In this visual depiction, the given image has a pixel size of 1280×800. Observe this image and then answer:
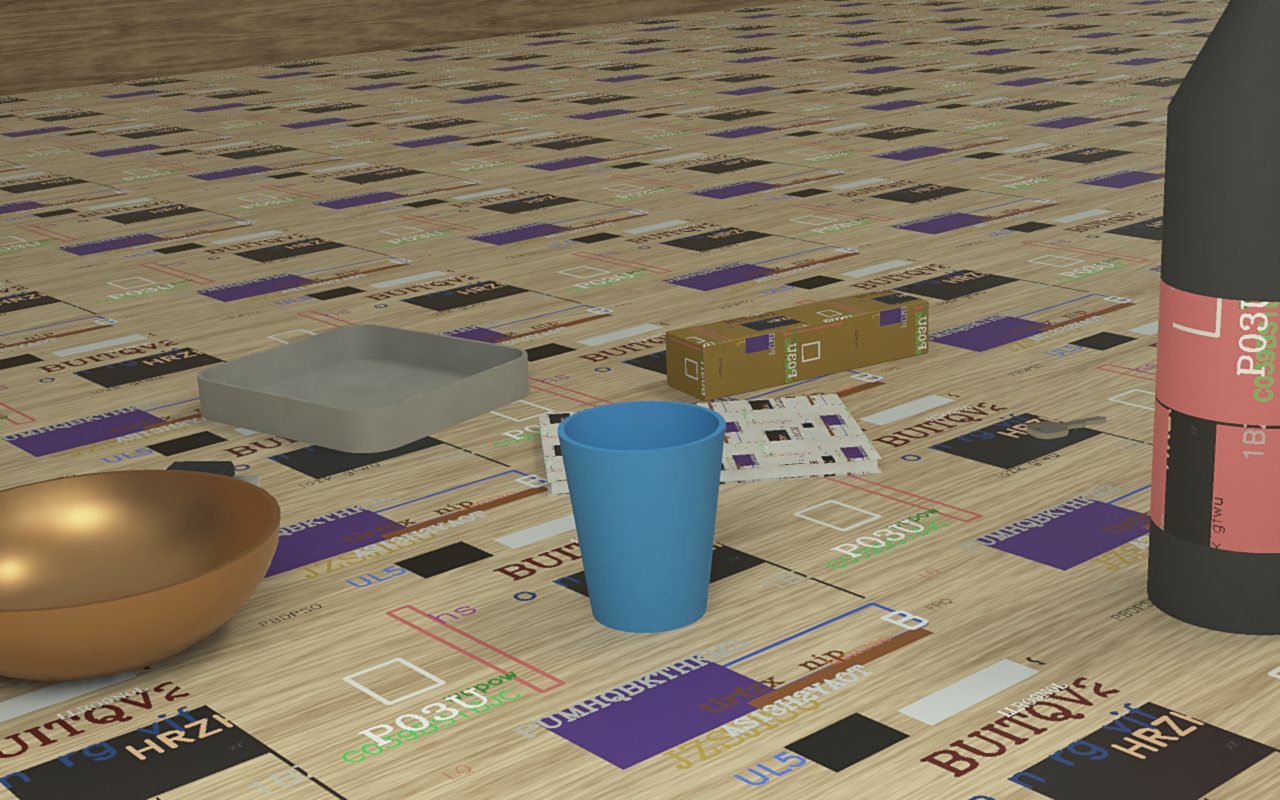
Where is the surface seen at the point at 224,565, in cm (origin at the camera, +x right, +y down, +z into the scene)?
(-18.4, 7.3, 80.4)

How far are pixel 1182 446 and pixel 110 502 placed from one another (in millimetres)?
530

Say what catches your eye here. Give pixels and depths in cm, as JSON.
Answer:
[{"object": "box", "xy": [796, 343], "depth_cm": 122.9}, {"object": "bowl", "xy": [125, 556], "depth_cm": 92.6}]

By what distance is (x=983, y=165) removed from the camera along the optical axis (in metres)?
2.016

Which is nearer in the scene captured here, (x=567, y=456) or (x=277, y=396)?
(x=567, y=456)

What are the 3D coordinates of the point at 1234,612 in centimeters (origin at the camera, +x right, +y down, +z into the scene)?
(26.9, 9.6, 82.1)

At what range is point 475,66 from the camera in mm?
3174

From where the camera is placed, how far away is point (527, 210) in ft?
6.144

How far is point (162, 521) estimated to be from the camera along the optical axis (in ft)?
3.058

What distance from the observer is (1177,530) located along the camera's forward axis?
831 millimetres

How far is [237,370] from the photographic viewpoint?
4.092ft

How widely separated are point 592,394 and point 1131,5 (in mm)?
2856

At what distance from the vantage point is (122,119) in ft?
8.829

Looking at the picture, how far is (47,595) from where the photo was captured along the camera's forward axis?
904 mm

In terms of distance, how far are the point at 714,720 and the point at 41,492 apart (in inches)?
15.04

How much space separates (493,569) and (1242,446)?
1.223 feet

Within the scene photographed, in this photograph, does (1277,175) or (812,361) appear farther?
(812,361)

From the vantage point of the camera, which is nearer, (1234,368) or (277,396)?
(1234,368)
